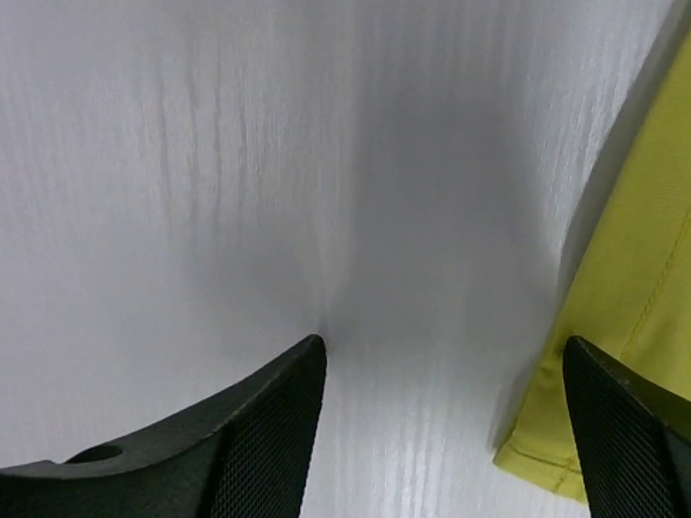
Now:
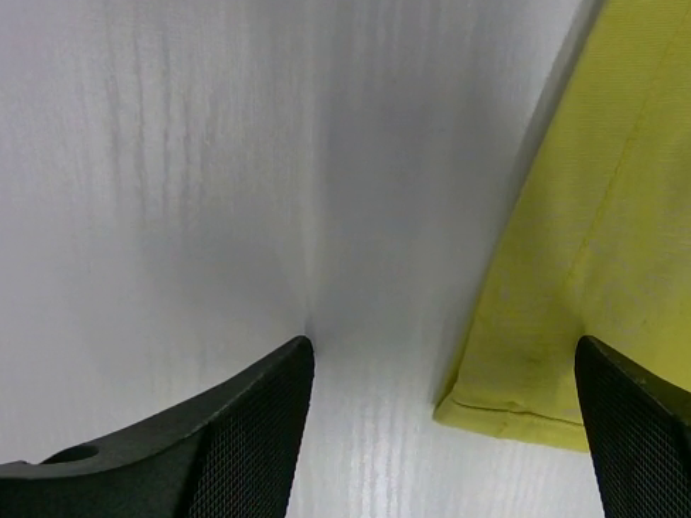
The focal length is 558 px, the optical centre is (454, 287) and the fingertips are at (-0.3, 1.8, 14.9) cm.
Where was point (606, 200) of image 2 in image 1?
[665, 267]
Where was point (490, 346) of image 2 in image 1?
[551, 398]
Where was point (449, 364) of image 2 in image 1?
[511, 410]
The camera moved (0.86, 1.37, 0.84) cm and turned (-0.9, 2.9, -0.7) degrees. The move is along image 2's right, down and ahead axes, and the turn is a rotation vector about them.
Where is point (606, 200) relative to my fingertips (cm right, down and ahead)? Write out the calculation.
In image 1: (665, 267)
Lens distortion: small
Without the rotation = (665, 267) rotated by (0.9, -2.9, 0.7) degrees = (634, 261)
Shift in y = 261 − 200 = 61 px
Pixels from centre = 261 − 287 = -26 px
Depth = (focal length × move down − pixels from centre × move ahead) / shift = (558 × 1.37 − (-26) × 0.84) / 61 = (764.46 − (-21.84)) / 61 = 786.3 / 61 = 12.9 cm
Right of the camera = (x − centre x) × depth / focal length = (606 − 454) × 12.9 / 558 = 3.5 cm
Down from the camera = (y − centre y) × depth / focal length = (200 − 287) × 12.9 / 558 = -2.0 cm
From the fingertips = (right, down, depth) − fingertips = (3.5, -2.0, 12.9) − (-0.3, 1.8, 14.9) = (3.8, -3.8, -2.0) cm
If I closed now, would that point be between the fingertips? no
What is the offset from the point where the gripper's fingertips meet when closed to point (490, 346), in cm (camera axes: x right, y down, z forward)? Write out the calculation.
In image 1: (551, 398)
Lens distortion: small
Without the rotation = (551, 398) rotated by (0.9, -2.9, 0.7) degrees = (521, 389)
Shift in y = 389 − 346 = 43 px
Pixels from centre = 389 − 287 = 102 px
Depth = (focal length × move down − pixels from centre × move ahead) / shift = (558 × 1.37 − 102 × 0.84) / 43 = (764.46 − 85.68) / 43 = 678.78 / 43 = 15.8 cm
Right of the camera = (x − centre x) × depth / focal length = (490 − 454) × 15.8 / 558 = 1.0 cm
Down from the camera = (y − centre y) × depth / focal length = (346 − 287) × 15.8 / 558 = 1.7 cm
From the fingertips = (right, down, depth) − fingertips = (1.0, 1.7, 15.8) − (-0.3, 1.8, 14.9) = (1.3, -0.1, 0.9) cm
If I closed now, would that point be between the fingertips? maybe
